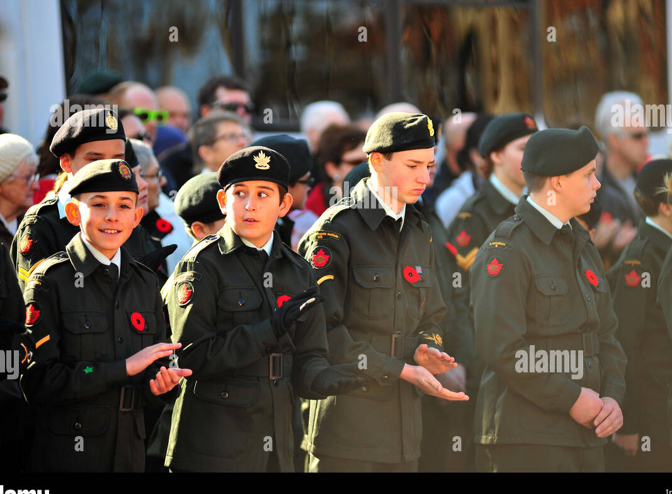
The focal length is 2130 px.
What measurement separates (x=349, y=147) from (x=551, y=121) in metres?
7.53

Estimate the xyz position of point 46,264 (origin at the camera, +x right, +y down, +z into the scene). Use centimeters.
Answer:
(-104, 6, 769)

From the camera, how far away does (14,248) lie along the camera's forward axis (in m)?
8.74

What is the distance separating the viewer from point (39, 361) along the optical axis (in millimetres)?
7420

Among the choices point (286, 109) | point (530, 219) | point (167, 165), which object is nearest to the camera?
point (530, 219)

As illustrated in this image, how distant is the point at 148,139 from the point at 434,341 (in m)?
3.64

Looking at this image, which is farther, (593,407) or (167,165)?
(167,165)

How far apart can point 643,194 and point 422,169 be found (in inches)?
93.6

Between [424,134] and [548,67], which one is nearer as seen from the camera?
[424,134]

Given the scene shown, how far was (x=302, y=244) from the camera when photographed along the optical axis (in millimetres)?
8917

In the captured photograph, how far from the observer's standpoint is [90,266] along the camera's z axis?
7.70 meters

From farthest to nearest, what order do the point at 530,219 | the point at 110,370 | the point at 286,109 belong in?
the point at 286,109 → the point at 530,219 → the point at 110,370

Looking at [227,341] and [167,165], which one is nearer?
[227,341]

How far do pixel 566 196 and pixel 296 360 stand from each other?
144cm

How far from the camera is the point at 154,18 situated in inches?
620

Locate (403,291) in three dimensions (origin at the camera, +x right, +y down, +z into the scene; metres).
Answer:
(0.28, 0.18, 8.75)

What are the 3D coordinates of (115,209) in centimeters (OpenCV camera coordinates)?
(-80, -14, 776)

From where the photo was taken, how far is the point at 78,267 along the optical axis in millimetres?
7670

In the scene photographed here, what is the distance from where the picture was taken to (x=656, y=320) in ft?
33.6

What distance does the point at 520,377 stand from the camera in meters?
8.36

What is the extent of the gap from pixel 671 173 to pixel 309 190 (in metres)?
2.32

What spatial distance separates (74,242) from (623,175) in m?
9.62

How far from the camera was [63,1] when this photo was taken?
1506 centimetres
